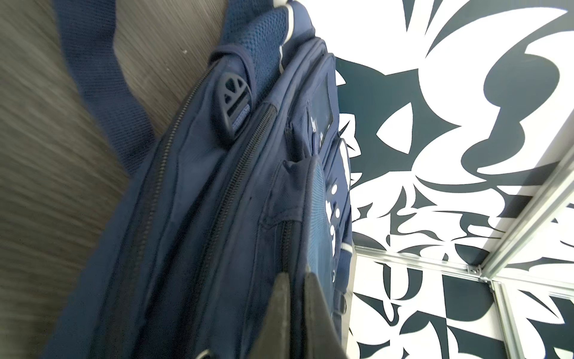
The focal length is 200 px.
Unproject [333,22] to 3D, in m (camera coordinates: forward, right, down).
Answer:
(0.298, 0.059, -0.207)

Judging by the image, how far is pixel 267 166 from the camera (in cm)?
11.3

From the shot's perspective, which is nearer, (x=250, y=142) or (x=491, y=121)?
(x=250, y=142)

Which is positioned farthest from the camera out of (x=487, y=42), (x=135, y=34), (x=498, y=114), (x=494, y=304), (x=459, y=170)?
(x=494, y=304)

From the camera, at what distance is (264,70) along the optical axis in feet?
0.496

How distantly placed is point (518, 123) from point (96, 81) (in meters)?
0.522

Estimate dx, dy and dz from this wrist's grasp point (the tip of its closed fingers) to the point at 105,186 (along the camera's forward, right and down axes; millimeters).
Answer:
(16, -103, -44)

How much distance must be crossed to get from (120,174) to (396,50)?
0.360 metres

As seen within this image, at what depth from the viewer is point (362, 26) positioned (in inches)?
11.52

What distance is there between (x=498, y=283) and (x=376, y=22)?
0.852 m

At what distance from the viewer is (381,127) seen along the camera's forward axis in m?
0.405

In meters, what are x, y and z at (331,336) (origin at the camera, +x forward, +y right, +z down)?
(0.064, 0.012, 0.049)

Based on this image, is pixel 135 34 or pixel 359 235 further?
pixel 359 235

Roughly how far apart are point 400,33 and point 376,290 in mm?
799

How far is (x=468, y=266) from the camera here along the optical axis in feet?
2.312

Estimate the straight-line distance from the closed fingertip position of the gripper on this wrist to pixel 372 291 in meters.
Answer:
0.840

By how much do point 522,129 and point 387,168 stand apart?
22.3cm

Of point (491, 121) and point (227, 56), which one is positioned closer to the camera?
point (227, 56)

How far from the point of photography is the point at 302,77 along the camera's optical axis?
17.2cm

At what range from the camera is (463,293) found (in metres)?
0.685

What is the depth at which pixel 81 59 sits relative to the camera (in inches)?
3.93

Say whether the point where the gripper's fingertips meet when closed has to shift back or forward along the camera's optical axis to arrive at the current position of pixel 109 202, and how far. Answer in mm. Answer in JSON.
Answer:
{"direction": "forward", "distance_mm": 18}

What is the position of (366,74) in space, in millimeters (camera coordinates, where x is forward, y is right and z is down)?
(339, 123, -153)

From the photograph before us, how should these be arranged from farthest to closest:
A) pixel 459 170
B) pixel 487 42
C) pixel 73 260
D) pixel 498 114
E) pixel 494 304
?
pixel 494 304, pixel 459 170, pixel 498 114, pixel 487 42, pixel 73 260

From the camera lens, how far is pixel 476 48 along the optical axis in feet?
0.901

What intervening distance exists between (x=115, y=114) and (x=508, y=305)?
1001 millimetres

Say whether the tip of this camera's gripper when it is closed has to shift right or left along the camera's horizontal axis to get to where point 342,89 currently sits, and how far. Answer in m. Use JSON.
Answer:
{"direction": "right", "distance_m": 0.090}
